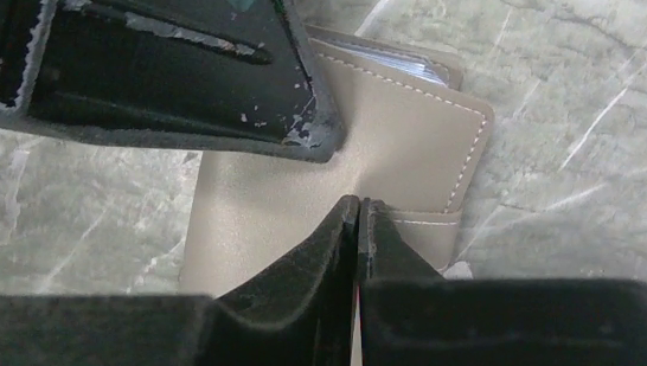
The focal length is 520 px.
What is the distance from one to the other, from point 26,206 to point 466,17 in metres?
0.165

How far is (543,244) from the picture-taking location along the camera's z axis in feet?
0.546

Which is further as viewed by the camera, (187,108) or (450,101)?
(450,101)

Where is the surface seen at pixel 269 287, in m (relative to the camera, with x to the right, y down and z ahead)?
(-0.009, 0.017, 0.089)

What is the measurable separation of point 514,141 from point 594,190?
31 mm

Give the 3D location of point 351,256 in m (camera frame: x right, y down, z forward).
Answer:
(0.007, 0.018, 0.127)

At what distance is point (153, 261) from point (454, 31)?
131mm

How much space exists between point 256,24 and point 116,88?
0.033 metres

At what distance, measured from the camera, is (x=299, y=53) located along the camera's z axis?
12.5 cm

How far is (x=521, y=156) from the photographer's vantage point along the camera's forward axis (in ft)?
0.522

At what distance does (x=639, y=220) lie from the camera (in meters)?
0.159

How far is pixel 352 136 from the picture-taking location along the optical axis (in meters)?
0.150

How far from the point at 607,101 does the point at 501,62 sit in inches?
1.39

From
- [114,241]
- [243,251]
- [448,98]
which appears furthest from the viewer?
[114,241]

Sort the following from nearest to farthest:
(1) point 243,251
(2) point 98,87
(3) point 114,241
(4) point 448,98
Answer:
(2) point 98,87, (4) point 448,98, (1) point 243,251, (3) point 114,241

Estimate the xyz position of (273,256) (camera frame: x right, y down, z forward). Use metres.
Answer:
(-0.016, 0.023, 0.170)

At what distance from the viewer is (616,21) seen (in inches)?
5.61

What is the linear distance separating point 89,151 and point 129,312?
0.163 meters

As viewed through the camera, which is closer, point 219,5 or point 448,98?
point 219,5

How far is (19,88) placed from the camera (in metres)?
0.086

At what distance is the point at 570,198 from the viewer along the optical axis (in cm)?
16.0

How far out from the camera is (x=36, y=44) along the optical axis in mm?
84

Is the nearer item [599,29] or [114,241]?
[599,29]
